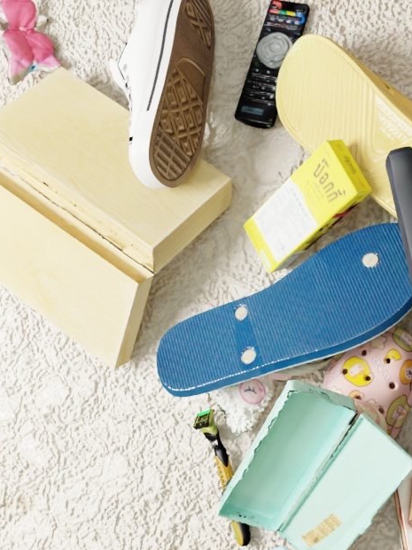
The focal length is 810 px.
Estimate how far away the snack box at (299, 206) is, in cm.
80.1
